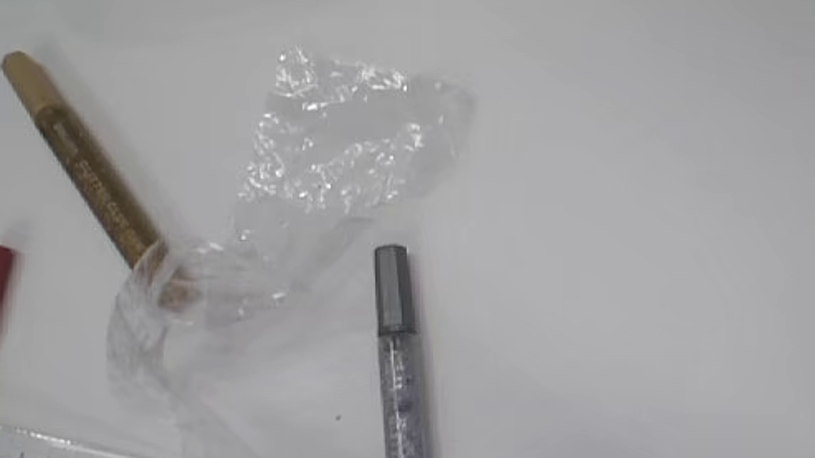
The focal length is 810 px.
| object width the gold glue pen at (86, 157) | 1.7 centimetres |
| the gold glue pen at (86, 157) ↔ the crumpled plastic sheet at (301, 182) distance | 8.3 centimetres |
